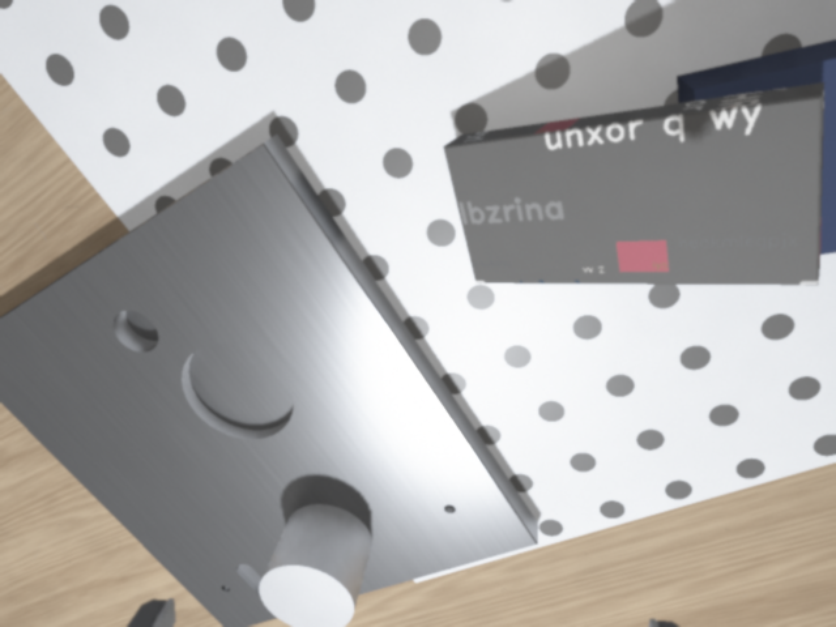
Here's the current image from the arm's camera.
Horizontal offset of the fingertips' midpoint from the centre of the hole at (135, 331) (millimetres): 131
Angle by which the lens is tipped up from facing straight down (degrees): 30
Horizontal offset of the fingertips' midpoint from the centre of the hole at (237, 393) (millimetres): 104
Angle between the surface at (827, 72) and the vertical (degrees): 90
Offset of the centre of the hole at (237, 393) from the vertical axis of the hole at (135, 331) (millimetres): 45
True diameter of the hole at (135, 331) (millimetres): 18
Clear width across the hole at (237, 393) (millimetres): 46
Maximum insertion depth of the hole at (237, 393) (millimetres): 6
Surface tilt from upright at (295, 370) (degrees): 90
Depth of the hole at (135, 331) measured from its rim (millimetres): 9
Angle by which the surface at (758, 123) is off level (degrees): 21
